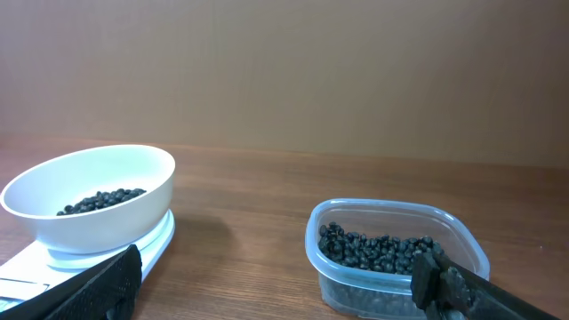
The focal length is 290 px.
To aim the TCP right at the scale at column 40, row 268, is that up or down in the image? Down.
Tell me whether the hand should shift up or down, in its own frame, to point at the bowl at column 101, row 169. Down.
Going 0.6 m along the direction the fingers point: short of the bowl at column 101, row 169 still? No.
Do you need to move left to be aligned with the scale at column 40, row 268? Yes.
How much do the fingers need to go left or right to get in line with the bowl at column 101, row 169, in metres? Left 0.247 m.
